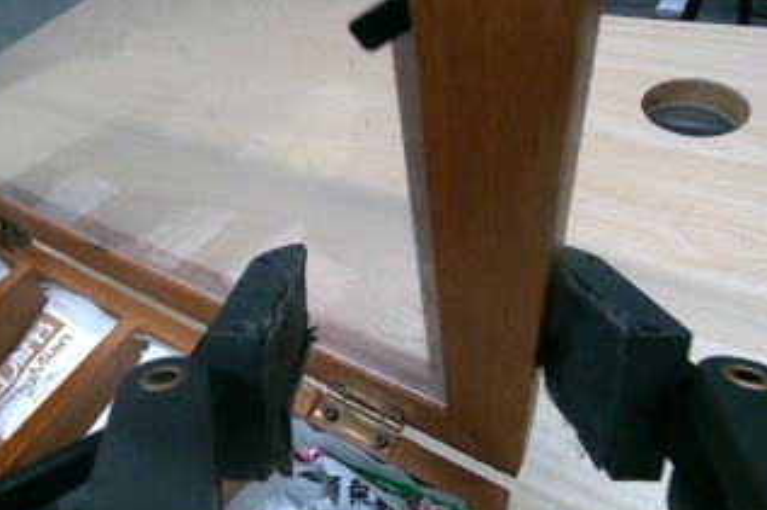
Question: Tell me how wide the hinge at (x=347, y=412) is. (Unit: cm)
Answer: 1.2 centimetres

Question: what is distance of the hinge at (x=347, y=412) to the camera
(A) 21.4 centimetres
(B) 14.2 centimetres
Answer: (B)

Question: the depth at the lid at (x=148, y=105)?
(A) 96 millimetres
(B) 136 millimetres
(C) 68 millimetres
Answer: (A)

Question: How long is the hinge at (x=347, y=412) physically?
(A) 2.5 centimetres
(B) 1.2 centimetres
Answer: (A)

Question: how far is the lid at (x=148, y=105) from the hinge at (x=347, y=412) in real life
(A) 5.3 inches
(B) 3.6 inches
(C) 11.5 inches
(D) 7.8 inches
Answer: (B)

